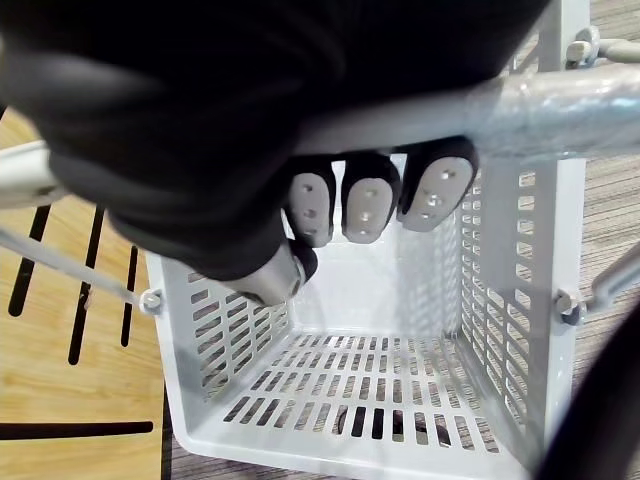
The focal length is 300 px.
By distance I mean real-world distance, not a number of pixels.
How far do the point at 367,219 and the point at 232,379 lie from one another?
9.81 inches

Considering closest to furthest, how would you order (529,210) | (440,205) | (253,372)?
(440,205)
(529,210)
(253,372)

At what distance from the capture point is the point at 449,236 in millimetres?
352

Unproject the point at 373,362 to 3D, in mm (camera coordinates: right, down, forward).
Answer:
(66, 120, 325)

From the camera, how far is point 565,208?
154 millimetres

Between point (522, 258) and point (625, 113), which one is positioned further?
point (522, 258)

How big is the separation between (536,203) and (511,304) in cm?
7.5

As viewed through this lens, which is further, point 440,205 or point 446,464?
point 446,464

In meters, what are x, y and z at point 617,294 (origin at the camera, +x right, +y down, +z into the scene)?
(0.145, 0.020, 0.141)

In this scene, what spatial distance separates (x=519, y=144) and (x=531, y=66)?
127 millimetres

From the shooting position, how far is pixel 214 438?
0.786 ft

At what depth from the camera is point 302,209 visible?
0.093 meters

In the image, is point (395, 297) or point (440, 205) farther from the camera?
point (395, 297)

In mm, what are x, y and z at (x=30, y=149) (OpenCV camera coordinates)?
(-72, -26, 76)

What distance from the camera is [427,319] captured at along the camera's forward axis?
1.227ft

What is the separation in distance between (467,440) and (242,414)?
0.181 m

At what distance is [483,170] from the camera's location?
25.2 centimetres

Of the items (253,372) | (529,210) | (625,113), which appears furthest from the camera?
(253,372)

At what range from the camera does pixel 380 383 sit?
290 mm

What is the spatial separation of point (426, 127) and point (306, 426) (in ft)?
0.819

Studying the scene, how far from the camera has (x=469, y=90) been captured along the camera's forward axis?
6.6 cm

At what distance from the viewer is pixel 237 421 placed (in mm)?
258
